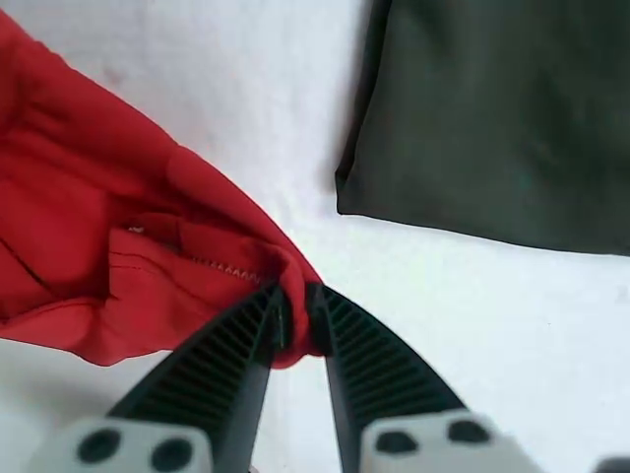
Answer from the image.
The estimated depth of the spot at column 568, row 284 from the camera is 21.4 cm.
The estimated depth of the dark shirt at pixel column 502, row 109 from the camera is 17.1 cm.
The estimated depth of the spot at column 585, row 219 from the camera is 18.2 cm.
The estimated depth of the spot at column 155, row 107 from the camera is 18.9 cm.
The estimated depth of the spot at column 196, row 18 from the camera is 17.5 cm.
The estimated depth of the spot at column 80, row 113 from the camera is 16.6 cm.
